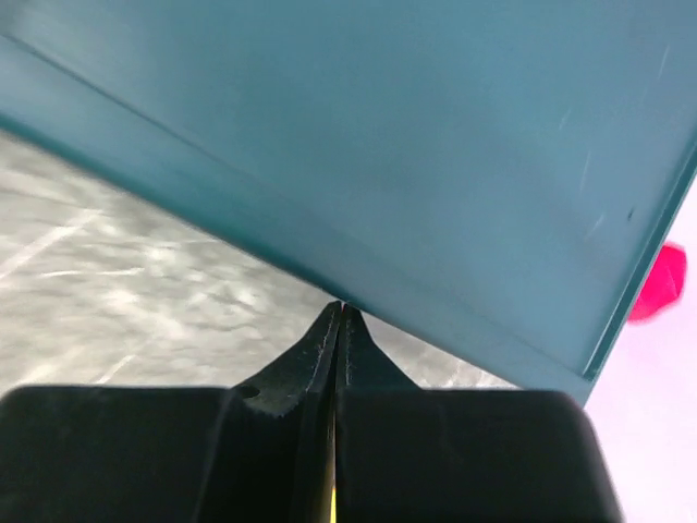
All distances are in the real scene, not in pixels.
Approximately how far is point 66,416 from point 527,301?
0.497 ft

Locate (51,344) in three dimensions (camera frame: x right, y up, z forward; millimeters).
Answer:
(-163, -46, 225)

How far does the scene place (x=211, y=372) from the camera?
0.889ft

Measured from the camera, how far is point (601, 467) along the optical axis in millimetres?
31

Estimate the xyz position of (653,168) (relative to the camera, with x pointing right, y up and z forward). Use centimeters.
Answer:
(12.6, 3.8, 18.0)

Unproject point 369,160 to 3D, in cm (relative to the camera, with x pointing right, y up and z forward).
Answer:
(0.3, 2.7, 11.6)

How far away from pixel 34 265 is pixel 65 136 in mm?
175

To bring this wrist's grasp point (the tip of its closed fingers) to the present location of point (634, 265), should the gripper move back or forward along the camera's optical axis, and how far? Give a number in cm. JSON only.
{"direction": "forward", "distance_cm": 3.8}

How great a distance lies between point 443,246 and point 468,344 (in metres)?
0.037

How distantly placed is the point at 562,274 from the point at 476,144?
67 millimetres

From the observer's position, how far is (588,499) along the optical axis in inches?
1.13

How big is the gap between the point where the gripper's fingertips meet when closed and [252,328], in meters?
0.146

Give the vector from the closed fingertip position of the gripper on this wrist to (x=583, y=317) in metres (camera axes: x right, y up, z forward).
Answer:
(0.099, -0.006, 0.028)

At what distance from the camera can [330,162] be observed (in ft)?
0.363

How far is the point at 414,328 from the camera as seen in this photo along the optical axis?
0.132 meters

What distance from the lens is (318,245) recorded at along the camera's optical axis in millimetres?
112

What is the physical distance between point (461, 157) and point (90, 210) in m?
0.194

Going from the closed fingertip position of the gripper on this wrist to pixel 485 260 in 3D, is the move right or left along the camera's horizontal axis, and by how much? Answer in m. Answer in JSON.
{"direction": "right", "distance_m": 0.048}

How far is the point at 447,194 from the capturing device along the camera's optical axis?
0.131 meters

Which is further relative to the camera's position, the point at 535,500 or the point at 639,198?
the point at 639,198

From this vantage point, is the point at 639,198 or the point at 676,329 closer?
the point at 639,198

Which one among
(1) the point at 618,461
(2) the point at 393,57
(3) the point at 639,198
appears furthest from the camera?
(1) the point at 618,461

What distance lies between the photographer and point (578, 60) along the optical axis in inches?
5.77

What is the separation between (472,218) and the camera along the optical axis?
0.450 feet

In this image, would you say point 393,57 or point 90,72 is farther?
point 393,57

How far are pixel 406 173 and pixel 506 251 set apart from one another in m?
0.050

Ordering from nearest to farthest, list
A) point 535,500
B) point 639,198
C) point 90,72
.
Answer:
1. point 535,500
2. point 90,72
3. point 639,198
